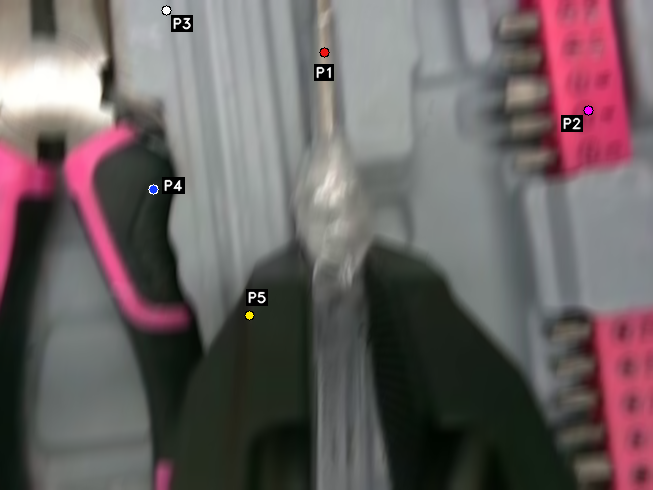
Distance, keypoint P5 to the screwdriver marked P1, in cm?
approximately 6.4 cm
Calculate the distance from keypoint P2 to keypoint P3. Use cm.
approximately 9.4 cm
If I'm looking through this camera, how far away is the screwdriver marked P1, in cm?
approximately 11.4 cm
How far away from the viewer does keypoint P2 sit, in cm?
approximately 11.7 cm
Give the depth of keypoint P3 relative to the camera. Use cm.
approximately 11.0 cm
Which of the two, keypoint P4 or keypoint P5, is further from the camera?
keypoint P4
